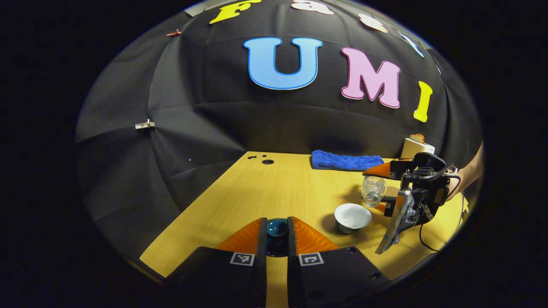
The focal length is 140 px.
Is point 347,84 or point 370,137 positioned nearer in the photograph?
point 347,84

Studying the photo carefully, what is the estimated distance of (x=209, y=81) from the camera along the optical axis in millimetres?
492

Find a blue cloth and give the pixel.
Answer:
(346, 161)

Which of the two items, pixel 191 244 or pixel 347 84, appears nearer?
pixel 191 244

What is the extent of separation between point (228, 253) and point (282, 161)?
21.75 inches

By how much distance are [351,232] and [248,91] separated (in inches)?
25.40

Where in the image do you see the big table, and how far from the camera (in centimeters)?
(274, 188), 39.4 centimeters

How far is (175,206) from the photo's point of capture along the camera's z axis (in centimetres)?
53.0

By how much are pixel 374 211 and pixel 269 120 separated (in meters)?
0.56

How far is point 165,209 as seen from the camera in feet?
1.57

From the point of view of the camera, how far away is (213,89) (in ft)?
1.69

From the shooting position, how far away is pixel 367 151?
23.25 inches

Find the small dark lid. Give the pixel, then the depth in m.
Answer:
(277, 228), 0.109 m

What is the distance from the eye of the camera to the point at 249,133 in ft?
2.09

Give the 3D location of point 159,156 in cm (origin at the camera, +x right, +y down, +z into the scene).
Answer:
(-53.8, 0.4, 47.1)

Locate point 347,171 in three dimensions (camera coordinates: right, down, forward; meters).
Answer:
(0.300, 0.074, 0.496)

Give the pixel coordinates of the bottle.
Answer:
(372, 192)

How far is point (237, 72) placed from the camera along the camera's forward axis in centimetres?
46.8

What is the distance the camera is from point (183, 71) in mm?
430

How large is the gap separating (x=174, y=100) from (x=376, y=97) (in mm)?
951

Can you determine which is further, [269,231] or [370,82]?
[370,82]
